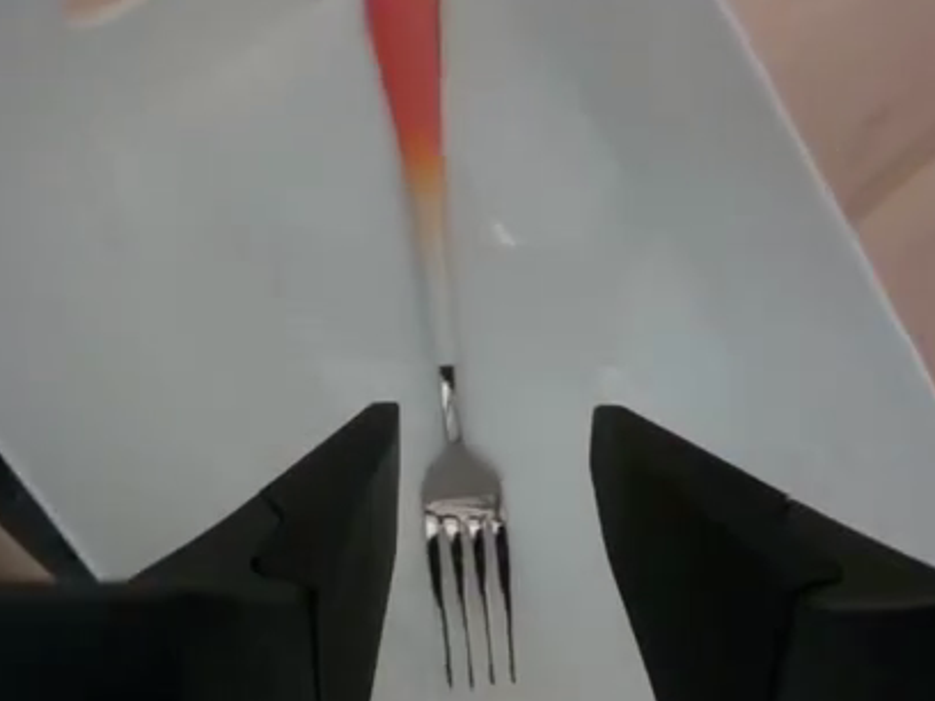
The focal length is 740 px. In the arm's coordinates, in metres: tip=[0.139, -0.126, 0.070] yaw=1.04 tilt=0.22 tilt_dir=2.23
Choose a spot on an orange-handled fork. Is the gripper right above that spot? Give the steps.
Orange-handled fork: at (431, 239)
Spot straight below the gripper: (452, 343)
Error right in the picture ≈ -0.005 m
Error up in the picture ≈ 0.027 m
Picture right, in the arm's axes = (cos(yaw), sin(yaw)) = (cos(1.04), sin(1.04)) = (0.506, 0.862)
Picture up, in the arm's axes = (-sin(yaw), cos(yaw)) = (-0.862, 0.506)
Move = error right × picture right + error up × picture up = -0.005 × (0.506, 0.862) + 0.027 × (-0.862, 0.506) = (-0.026, 0.009) m
Goal = tip + move = (0.139, -0.126) + (-0.026, 0.009) = (0.113, -0.117) m
Length of the move = √((-0.026)² + 0.009²) = 0.028 m
Lined up (within 0.02 m)? 0.028 ≥ 0.02, so no
